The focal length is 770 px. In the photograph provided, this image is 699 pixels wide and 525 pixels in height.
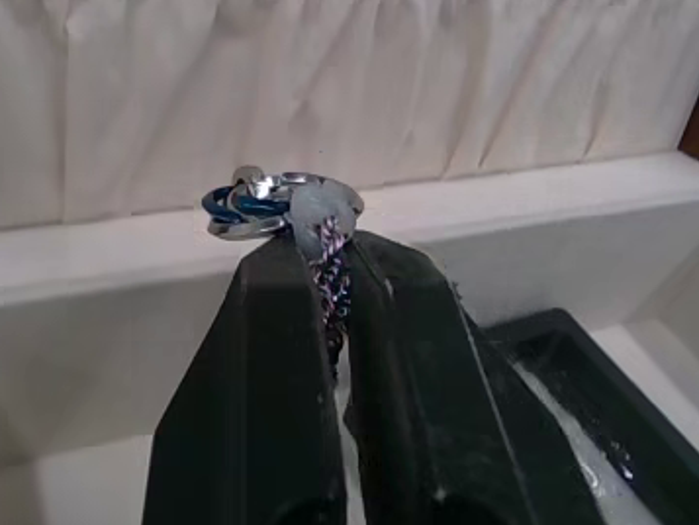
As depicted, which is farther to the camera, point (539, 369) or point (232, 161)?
point (539, 369)

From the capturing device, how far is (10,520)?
0.157 m

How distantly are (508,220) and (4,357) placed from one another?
0.117 metres

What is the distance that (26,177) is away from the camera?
148 millimetres

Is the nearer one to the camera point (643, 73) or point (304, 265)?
point (304, 265)

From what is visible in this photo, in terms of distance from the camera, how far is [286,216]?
10.0cm

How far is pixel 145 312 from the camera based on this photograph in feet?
0.493

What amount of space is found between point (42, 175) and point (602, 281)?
152 mm

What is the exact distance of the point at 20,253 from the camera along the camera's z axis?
0.490 feet

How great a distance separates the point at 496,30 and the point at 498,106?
21 mm

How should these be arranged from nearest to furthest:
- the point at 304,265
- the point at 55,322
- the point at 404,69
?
the point at 304,265 → the point at 55,322 → the point at 404,69

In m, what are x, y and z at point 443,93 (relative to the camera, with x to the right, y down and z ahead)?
(0.022, -0.041, 0.186)

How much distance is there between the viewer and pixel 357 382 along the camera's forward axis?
0.084 m

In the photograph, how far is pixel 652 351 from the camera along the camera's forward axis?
247 millimetres

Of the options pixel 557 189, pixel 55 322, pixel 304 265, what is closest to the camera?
pixel 304 265

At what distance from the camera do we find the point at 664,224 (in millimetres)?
218

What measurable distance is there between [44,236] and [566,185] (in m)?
0.138

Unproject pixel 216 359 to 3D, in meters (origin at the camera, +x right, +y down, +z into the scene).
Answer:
(-0.013, 0.009, 0.073)

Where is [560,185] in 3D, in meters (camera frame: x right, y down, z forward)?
(0.057, -0.021, 0.215)

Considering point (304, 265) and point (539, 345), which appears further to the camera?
point (539, 345)

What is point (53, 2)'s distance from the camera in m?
0.132

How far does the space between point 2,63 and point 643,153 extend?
0.600 feet
